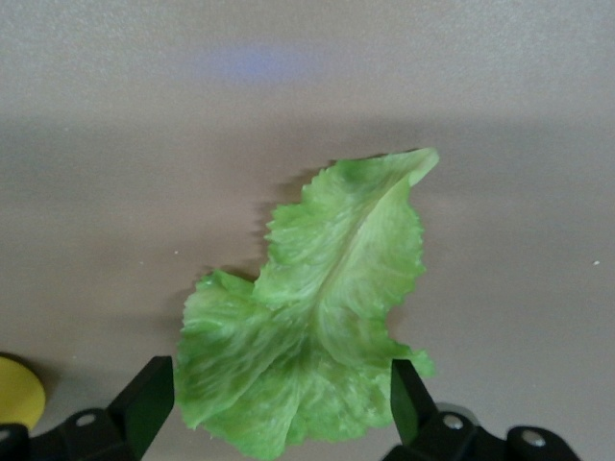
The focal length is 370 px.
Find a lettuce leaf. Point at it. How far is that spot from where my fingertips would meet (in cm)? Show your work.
Where the fingertips would meet: pixel (285, 367), depth ≈ 16.4 cm
Lettuce leaf: pixel (284, 354), depth ≈ 16.9 cm
Forward = object depth − fingertip depth = 16.9 − 16.4 = 0.5 cm
Right of the fingertips ≈ -0.1 cm
Down from the fingertips ≈ -0.4 cm
Total distance = √(forward² + right² + down²) = √(0.5² + (-0.1)² + (-0.4)²) = 0.6 cm
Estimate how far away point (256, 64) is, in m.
0.134
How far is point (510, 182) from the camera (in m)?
0.162
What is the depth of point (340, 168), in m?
0.145
